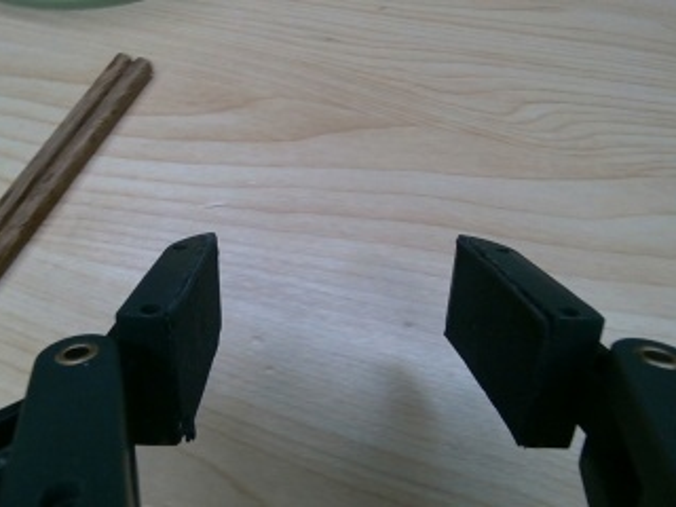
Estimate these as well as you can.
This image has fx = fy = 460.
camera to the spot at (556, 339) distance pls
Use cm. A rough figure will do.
7 cm
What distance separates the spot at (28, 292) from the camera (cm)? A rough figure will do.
13 cm
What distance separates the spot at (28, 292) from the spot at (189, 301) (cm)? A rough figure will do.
8 cm
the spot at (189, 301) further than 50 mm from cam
yes
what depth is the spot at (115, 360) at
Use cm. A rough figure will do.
6 cm
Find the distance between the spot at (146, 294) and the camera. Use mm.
72 mm
